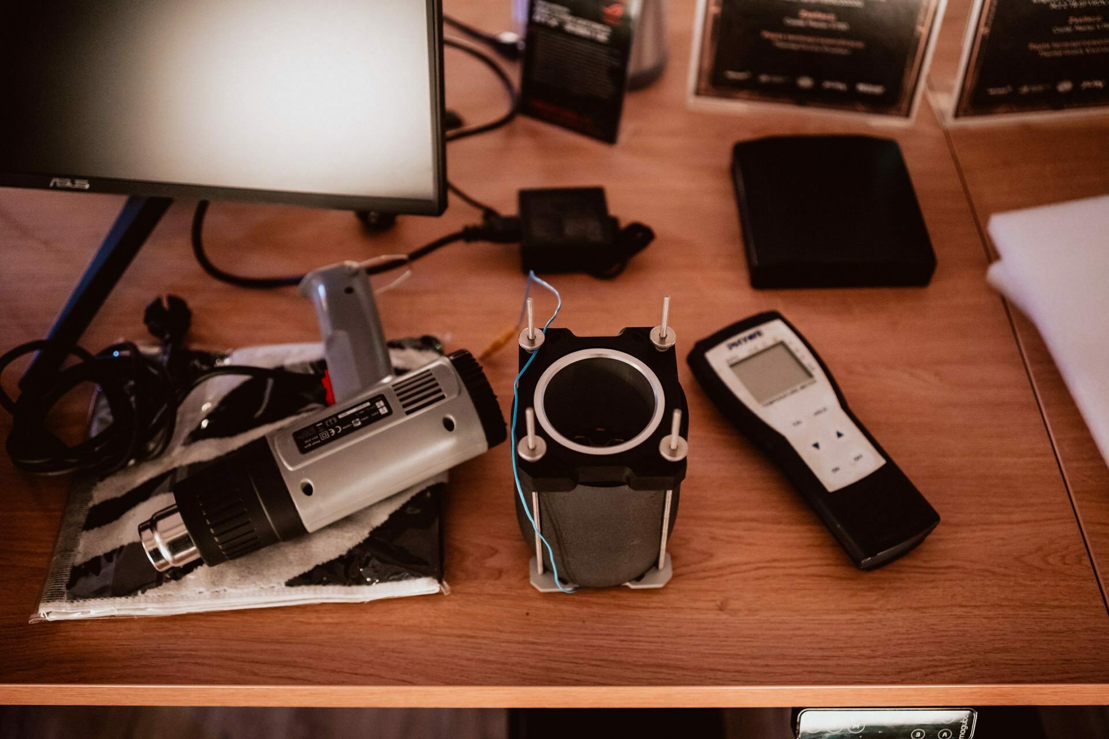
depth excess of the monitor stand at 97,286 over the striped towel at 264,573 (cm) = 14.0
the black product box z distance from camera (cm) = 90.4
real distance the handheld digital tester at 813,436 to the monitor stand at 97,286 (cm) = 56.6
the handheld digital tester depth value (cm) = 78.8
